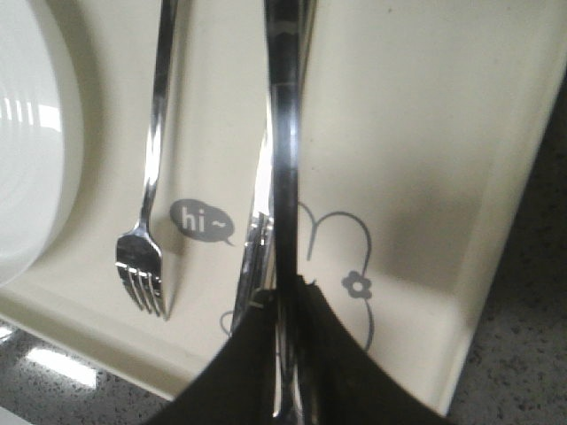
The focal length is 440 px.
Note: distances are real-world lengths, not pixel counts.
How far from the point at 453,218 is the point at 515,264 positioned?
0.025 metres

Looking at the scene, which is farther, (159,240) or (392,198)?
(159,240)

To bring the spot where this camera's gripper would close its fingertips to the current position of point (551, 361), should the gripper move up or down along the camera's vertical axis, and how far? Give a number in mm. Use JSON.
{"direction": "down", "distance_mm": 23}

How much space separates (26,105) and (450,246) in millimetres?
198

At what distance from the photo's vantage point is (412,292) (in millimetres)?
163

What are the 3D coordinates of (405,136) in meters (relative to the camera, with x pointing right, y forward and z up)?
(0.043, 0.152, 0.023)

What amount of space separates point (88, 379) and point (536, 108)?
0.250 m

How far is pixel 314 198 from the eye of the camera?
169mm

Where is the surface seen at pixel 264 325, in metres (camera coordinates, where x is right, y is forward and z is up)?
(-0.003, 0.092, -0.026)

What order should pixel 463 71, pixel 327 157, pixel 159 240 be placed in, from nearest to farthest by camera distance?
pixel 463 71 → pixel 327 157 → pixel 159 240

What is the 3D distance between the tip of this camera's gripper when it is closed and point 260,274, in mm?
69

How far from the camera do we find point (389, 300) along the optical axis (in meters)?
0.167

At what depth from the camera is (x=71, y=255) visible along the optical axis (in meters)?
0.225

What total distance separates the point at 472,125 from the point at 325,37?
0.058 m

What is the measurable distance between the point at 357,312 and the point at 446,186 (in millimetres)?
60

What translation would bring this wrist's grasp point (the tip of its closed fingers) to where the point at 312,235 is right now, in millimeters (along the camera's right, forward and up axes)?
(10, 56, 19)

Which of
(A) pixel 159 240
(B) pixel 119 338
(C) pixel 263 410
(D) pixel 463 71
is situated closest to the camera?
(C) pixel 263 410

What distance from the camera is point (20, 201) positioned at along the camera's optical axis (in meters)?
0.225

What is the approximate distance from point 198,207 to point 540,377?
5.68 inches

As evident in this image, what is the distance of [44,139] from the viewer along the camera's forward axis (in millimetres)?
208

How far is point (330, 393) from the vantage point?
7.0 centimetres

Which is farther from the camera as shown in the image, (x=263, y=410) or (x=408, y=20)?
(x=408, y=20)

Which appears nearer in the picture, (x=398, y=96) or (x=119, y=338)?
(x=398, y=96)

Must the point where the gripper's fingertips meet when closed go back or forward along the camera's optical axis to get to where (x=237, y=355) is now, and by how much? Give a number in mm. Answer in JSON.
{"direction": "back", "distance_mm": 35}

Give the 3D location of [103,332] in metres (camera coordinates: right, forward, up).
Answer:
(-0.092, 0.229, -0.068)

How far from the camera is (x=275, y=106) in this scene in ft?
0.260

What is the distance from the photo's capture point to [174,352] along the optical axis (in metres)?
0.214
